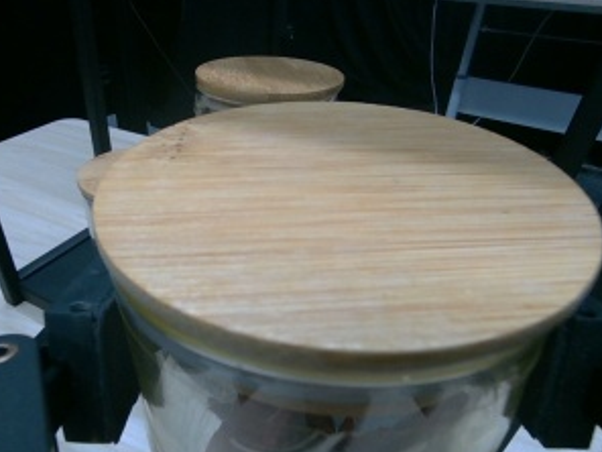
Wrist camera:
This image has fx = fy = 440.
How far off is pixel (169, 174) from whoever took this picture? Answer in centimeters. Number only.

7.3

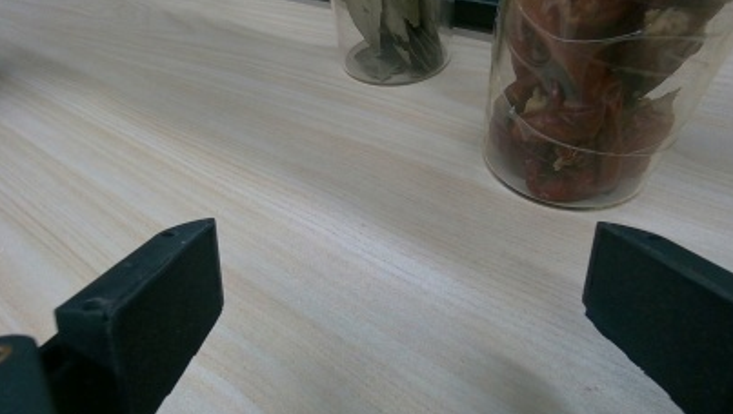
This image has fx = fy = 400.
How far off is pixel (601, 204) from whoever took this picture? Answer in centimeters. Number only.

14.5

